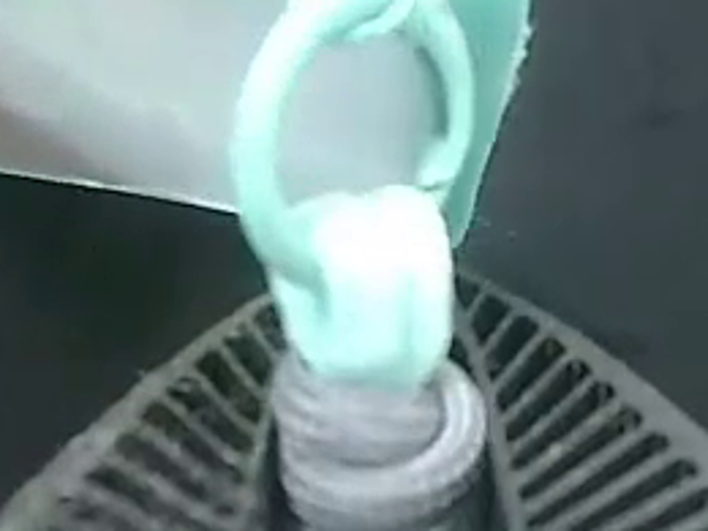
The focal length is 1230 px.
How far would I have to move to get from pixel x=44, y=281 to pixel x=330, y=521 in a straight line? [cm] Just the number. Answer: 18.9
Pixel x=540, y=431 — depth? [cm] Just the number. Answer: 10.8
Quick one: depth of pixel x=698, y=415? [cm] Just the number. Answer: 29.9
